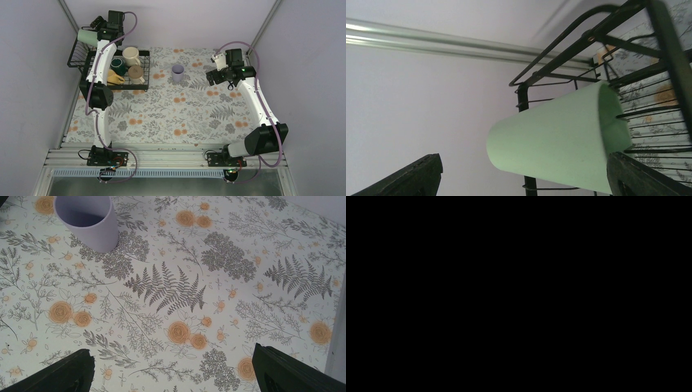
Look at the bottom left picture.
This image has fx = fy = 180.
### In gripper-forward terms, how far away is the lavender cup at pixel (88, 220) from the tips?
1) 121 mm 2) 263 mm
2)

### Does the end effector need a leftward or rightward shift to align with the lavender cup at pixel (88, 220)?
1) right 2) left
2)

